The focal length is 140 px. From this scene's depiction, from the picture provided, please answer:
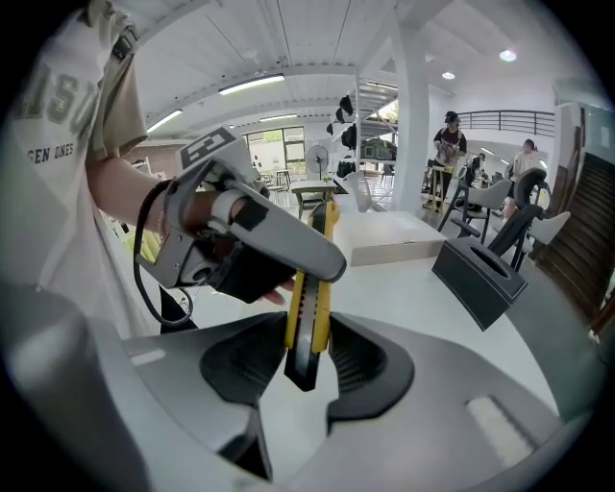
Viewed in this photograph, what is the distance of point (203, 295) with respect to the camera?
3.857 feet

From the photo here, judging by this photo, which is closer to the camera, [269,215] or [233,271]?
[269,215]

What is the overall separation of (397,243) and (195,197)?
39.1 centimetres

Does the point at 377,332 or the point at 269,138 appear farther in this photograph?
the point at 269,138

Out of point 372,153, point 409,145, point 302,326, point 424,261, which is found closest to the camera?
point 302,326

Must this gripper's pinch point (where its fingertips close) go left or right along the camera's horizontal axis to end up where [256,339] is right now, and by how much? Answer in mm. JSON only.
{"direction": "left", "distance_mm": 23}

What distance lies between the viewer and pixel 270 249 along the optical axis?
0.261ft

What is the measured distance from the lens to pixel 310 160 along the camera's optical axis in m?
3.98

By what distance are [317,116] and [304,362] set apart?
245.78 inches

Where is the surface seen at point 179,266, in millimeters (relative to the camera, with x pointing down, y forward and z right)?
(19, 88, -103)

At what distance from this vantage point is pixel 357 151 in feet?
4.42

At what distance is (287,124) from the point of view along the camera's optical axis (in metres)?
4.36

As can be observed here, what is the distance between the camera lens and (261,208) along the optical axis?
8.4 centimetres

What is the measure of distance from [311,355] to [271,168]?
600.1 cm

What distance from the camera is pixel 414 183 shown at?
1283mm

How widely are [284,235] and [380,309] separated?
10.42 inches

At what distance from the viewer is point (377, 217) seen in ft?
1.58

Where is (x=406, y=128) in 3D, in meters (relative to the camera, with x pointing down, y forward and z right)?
(-1.099, 1.031, 0.920)

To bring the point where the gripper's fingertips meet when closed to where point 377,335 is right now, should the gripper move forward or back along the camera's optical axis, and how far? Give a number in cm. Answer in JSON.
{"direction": "back", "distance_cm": 4.6}

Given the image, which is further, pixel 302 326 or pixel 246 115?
pixel 246 115

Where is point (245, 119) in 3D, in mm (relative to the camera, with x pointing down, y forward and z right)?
(-3871, 3532, -2101)

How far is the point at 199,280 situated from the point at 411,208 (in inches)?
72.96

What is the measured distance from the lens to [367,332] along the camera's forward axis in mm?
65

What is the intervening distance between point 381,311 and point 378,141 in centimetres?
173.6

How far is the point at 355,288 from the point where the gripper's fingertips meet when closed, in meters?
0.23

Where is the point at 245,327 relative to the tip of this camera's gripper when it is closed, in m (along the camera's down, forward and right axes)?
(-0.006, -0.037, -0.030)

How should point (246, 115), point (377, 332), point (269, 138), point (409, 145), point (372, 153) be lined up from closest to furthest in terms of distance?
point (377, 332), point (409, 145), point (372, 153), point (246, 115), point (269, 138)
